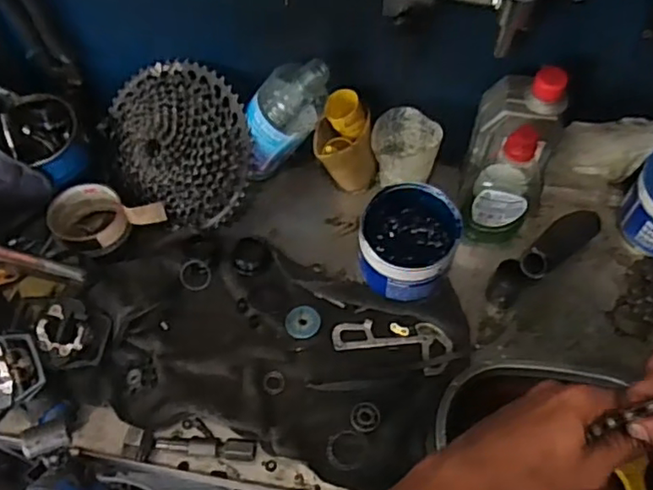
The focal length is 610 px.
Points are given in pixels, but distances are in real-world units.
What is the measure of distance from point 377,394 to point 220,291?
212 mm

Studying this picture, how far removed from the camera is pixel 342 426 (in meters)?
0.580

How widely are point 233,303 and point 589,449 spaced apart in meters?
0.411

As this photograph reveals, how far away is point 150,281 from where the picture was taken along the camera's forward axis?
673mm

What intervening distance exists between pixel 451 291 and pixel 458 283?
0.014 metres

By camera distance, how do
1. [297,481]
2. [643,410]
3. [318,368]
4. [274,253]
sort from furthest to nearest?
[274,253] > [318,368] > [297,481] > [643,410]

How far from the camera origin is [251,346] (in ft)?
2.083

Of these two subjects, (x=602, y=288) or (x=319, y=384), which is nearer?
(x=319, y=384)

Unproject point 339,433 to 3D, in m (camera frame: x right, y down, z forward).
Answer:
(0.012, 0.185, 0.576)

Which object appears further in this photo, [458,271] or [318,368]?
[458,271]

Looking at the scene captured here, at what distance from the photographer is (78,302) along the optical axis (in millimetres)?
634

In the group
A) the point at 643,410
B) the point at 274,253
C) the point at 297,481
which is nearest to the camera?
the point at 643,410

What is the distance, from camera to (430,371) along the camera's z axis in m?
0.614

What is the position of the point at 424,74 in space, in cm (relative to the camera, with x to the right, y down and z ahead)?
(10.4, -17.9, 66.5)

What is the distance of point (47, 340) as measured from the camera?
0.606 m

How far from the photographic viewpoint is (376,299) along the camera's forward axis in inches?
25.97

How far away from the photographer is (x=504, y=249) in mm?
714

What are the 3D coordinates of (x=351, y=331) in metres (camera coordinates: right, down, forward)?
(0.027, 0.094, 0.643)

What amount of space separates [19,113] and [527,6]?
21.64 inches

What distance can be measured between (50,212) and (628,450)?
0.614 metres

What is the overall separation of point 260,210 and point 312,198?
0.223 ft

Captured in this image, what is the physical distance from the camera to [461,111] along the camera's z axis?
0.689m

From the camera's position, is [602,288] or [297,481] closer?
[297,481]
